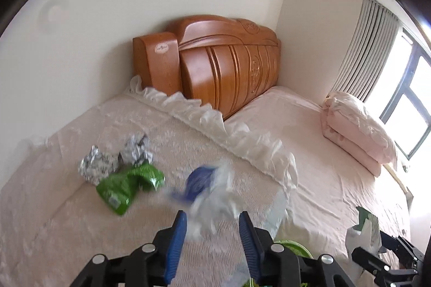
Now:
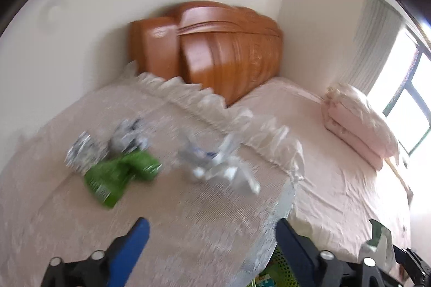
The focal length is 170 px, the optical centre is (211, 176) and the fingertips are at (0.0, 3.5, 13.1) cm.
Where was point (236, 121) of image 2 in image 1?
[234, 136]
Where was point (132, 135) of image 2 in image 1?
[140, 150]
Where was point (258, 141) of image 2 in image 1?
[253, 155]
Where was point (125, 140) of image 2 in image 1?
[134, 155]
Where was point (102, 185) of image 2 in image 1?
[114, 194]
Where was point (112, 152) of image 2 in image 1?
[122, 165]
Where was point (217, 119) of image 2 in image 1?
[216, 134]
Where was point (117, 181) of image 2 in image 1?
[127, 191]
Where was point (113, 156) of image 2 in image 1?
[123, 169]
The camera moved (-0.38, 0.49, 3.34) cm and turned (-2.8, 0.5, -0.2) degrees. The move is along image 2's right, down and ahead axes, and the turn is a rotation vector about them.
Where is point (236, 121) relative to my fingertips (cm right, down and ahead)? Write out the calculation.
In image 1: (234, 136)
Lens distortion: small
Corrected for the turn = (234, 136) rotated by (2.8, -0.5, 0.2) degrees = (233, 127)
Disparity in y = 127 − 121 = 6 px, too small to triangulate
Estimated depth ≈ 32.2 cm
Right of the camera ≈ 5.0 cm
Down from the camera ≈ -10.9 cm
Offset = (right, down, depth) − fingertips = (5.0, -10.9, 32.2) − (0.0, 3.5, 13.1) = (5.0, -14.4, 19.1) cm
Would the fingertips close on that exact spot? no
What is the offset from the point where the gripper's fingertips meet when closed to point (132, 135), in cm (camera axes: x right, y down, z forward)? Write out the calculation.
In image 1: (140, 150)
Lens distortion: too large to triangulate
Estimated depth ≈ 22.8 cm
Right of the camera ≈ -11.9 cm
Down from the camera ≈ -6.2 cm
Offset = (right, down, depth) − fingertips = (-11.9, -6.2, 22.8) − (0.0, 3.5, 13.1) = (-11.9, -9.7, 9.7) cm
Would the fingertips close on that exact spot? no
